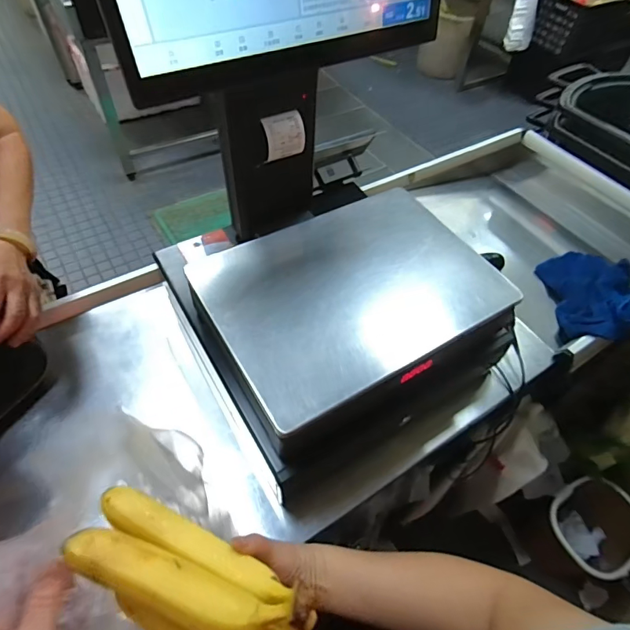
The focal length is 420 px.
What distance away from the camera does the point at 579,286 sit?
2.901ft

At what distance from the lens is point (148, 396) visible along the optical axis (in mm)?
669

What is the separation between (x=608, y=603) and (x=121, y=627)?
138.6cm

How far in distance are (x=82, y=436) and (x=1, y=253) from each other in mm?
273

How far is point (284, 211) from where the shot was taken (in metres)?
0.685

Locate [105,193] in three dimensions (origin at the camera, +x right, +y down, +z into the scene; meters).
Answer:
(-1.108, -0.643, 2.281)

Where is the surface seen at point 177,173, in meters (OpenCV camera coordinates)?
(-0.746, -0.769, 2.328)

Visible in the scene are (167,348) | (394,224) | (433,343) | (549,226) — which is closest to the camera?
(433,343)

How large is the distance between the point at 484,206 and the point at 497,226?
0.080m

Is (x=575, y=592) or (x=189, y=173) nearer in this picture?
(x=575, y=592)

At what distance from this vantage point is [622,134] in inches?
38.69

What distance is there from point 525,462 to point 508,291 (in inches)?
20.45

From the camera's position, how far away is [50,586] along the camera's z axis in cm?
30.6

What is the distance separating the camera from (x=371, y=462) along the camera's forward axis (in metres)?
0.695

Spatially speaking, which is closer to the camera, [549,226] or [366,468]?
[366,468]

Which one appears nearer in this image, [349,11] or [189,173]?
[349,11]

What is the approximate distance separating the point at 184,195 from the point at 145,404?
1934mm

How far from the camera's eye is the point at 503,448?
888mm

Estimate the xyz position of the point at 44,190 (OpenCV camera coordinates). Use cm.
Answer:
(-144.3, -66.6, 231.8)

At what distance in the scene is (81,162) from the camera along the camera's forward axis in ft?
7.964

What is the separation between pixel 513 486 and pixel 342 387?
27.04 inches

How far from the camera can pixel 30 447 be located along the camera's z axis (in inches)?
24.03

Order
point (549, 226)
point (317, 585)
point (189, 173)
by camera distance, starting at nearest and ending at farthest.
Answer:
point (317, 585), point (549, 226), point (189, 173)
